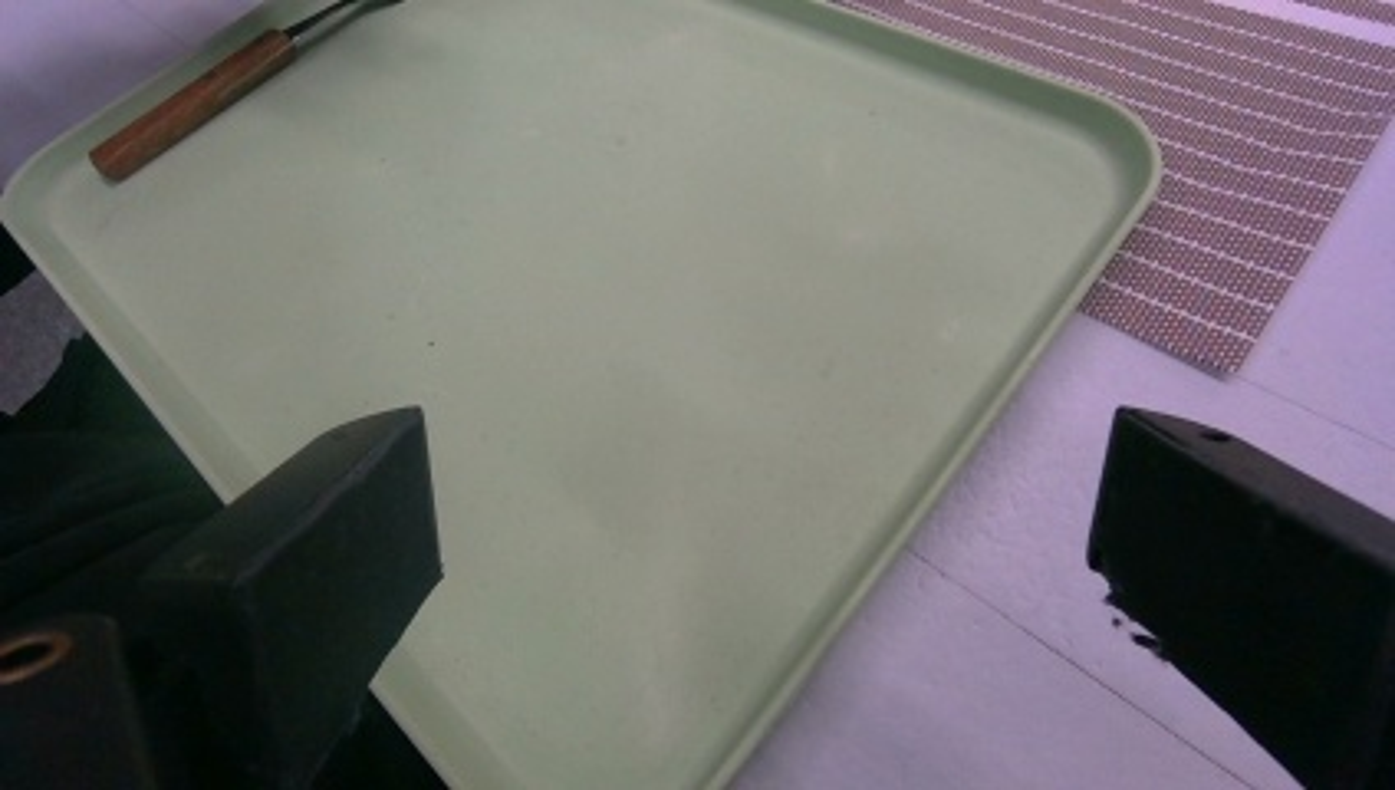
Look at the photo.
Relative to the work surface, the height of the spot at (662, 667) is 0.00 meters.
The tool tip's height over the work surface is 0.08 meters.
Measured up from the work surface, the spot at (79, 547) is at 0.02 meters.
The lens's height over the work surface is 0.18 meters.
